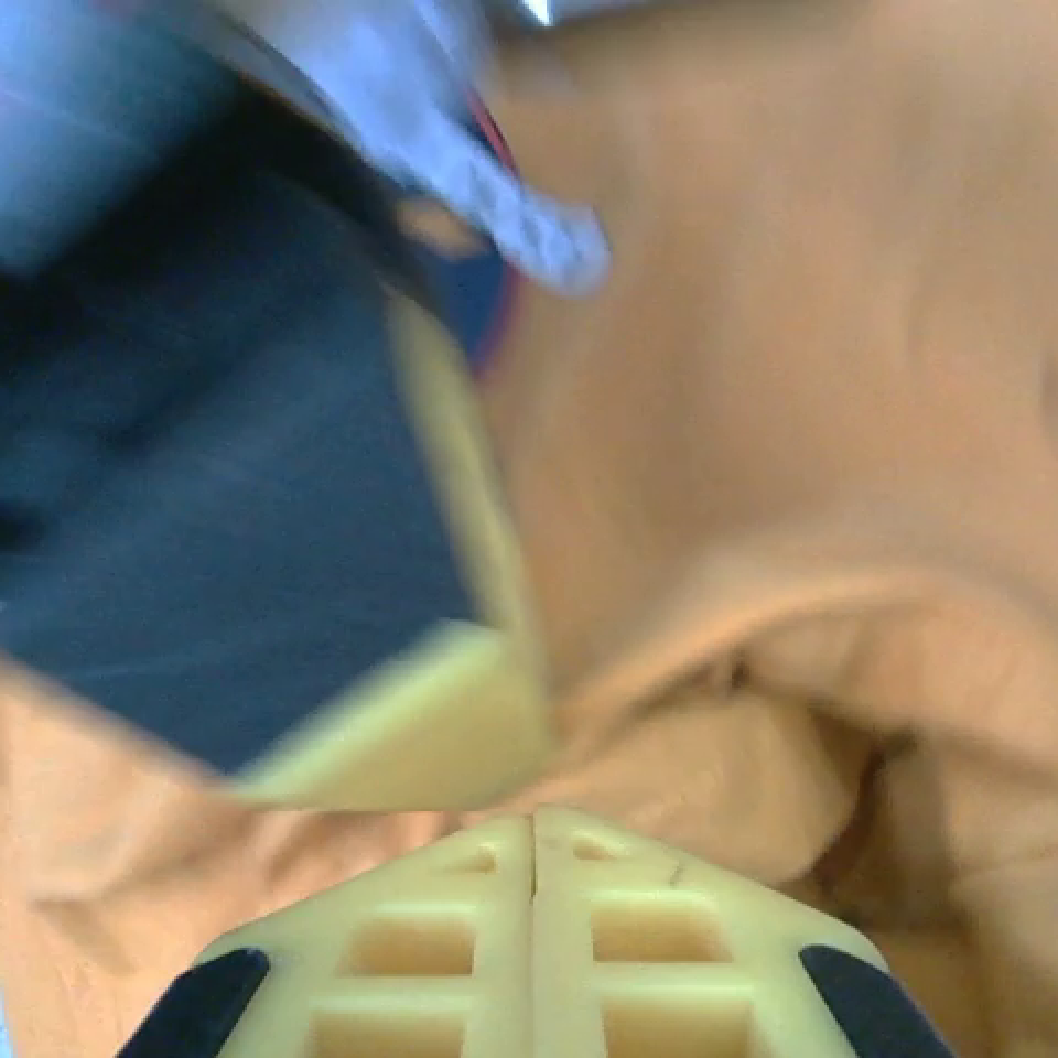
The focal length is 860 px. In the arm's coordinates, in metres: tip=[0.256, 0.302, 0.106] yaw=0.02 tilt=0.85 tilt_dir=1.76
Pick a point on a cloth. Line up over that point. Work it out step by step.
Cloth: at (865, 463)
Going straight down, the gripper lands at: (616, 868)
Offset right in the image ≈ 0.062 m
Offset up in the image ≈ 0.084 m
Image right, in the arm's axes = (cos(yaw), sin(yaw)) = (cos(0.02), sin(0.02)) = (1.000, 0.020)
Image up, in the arm's axes = (-sin(yaw), cos(yaw)) = (-0.020, 1.000)
Move = offset right × image right + offset up × image up = 0.062 × (1.000, 0.020) + 0.084 × (-0.020, 1.000) = (0.060, 0.085) m
New position = tip + move = (0.256, 0.302) + (0.060, 0.085) = (0.316, 0.387) m
Length of the move = √(0.060² + 0.085²) = 0.104 m
Lined up to begin with (within 0.02 m)? 0.104 ≥ 0.02, so no
